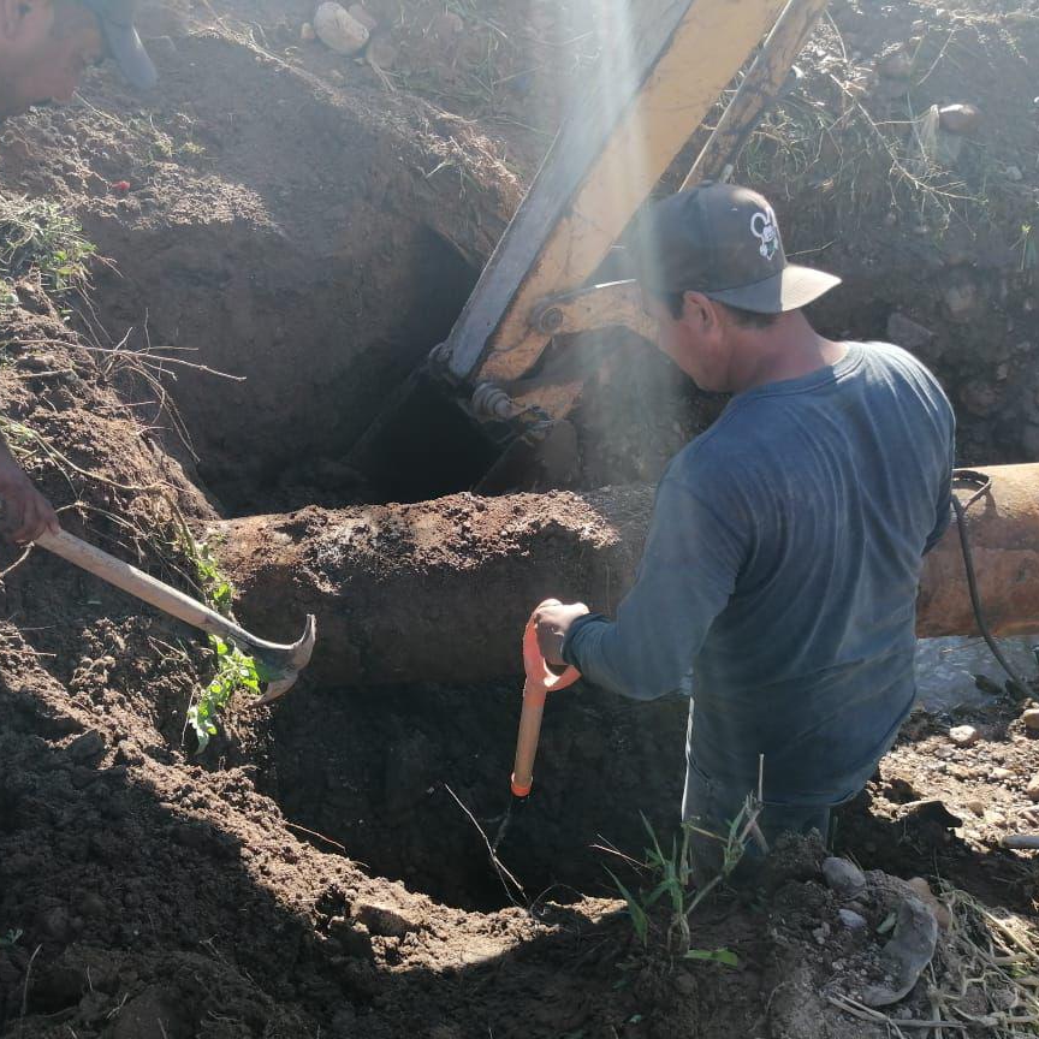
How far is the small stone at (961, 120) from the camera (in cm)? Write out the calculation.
Edge pixels: (938, 118), (978, 118)
Physical size ≈ 22.4 cm
Apparent size = 978 - 938 = 40 px
Focal length ≈ 960 px
Depth = focal length * physical size / apparent size = 960 * 22.4 / 40 = 537.6 cm
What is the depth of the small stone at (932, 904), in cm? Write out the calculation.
Edge pixels: (911, 878), (951, 927)
Physical size ≈ 14.5 cm
Apparent size = sqrt((951 - 911)^2 + (927 - 878)^2) = 63 px
Depth = focal length * physical size / apparent size = 960 * 14.5 / 63 = 221.0 cm
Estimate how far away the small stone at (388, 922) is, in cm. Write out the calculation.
Edge pixels: (353, 909), (415, 929)
Physical size ≈ 17.3 cm
Apparent size = sqrt((415 - 353)^2 + (929 - 909)^2) = 65 px
Depth = focal length * physical size / apparent size = 960 * 17.3 / 65 = 255.5 cm
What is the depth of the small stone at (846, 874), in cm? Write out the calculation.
Edge pixels: (823, 877), (866, 877)
Physical size ≈ 9.5 cm
Apparent size = 866 - 823 = 43 px
Depth = focal length * physical size / apparent size = 960 * 9.5 / 43 = 212.1 cm
